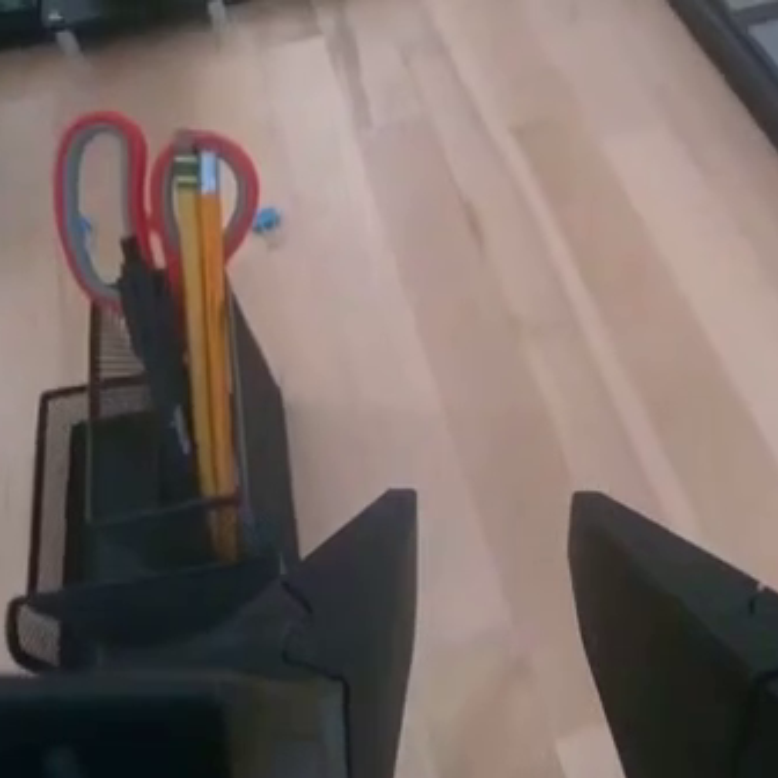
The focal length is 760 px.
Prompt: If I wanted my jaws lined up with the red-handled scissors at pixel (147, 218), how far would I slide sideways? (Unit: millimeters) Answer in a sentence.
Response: Laterally, the red-handled scissors at pixel (147, 218) lies away from the gripper tips by 115mm left.

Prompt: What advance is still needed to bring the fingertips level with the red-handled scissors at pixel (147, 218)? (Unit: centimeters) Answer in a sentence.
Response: Only counting the approach direction, the red-handled scissors at pixel (147, 218) is forward of the fingertip plane by 19.4cm.

